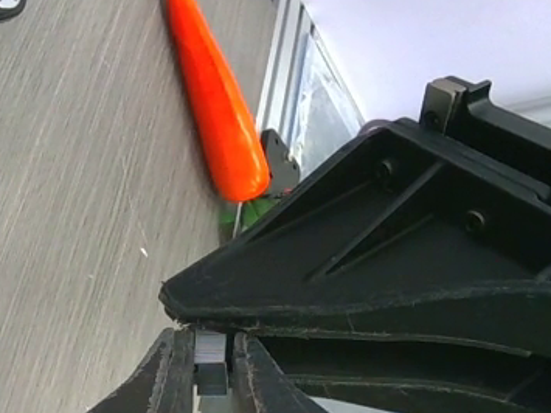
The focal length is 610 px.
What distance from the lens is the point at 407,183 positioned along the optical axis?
0.566ft

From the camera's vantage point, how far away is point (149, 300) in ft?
1.309

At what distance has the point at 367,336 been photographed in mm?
144

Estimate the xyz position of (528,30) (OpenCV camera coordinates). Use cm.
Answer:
(29.0, -20.1, 74.9)

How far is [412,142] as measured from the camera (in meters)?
0.168

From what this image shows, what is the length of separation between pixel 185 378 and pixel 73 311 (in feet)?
0.833

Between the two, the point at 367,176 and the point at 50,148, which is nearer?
the point at 367,176

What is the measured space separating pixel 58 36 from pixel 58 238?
122mm

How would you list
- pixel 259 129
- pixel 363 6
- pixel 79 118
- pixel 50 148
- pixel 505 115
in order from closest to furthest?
pixel 505 115, pixel 50 148, pixel 79 118, pixel 259 129, pixel 363 6

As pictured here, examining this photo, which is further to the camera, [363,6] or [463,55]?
[463,55]

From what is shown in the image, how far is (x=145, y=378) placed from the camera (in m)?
0.102

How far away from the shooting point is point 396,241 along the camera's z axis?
16.0 centimetres

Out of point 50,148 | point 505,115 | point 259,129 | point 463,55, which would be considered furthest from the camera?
point 463,55

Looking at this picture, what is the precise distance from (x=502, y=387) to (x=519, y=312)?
1.06 inches

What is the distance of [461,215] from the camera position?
0.531 ft

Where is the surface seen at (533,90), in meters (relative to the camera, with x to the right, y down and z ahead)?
(0.329, -0.146, 0.828)

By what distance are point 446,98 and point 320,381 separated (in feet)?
0.268

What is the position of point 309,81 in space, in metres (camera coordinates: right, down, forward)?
(0.037, -0.141, 0.716)

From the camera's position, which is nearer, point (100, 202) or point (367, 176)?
point (367, 176)

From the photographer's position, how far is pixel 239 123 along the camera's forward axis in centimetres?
47.4

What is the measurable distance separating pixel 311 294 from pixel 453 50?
0.698 meters

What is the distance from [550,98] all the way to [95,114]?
25.91 inches

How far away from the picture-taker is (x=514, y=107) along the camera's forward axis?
853 mm
